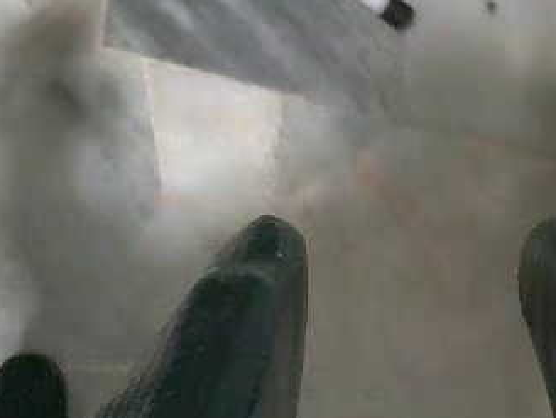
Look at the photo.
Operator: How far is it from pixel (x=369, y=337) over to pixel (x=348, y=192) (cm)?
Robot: about 14.3 cm
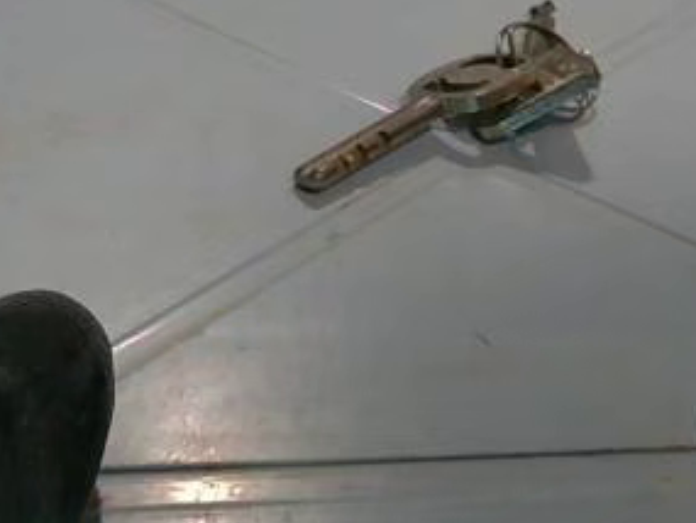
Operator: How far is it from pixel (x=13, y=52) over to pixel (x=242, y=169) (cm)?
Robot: about 4.8 cm
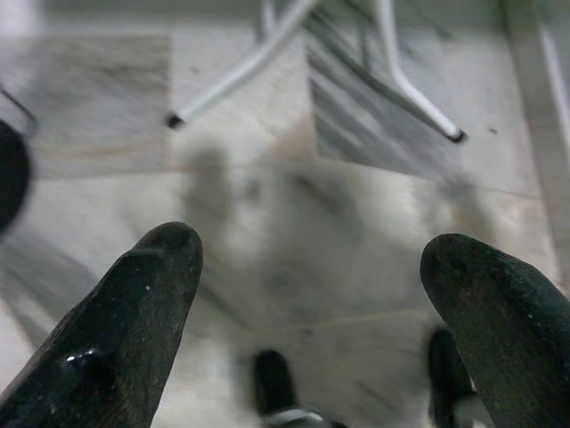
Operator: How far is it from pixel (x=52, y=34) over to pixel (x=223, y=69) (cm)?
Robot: about 40.9 cm
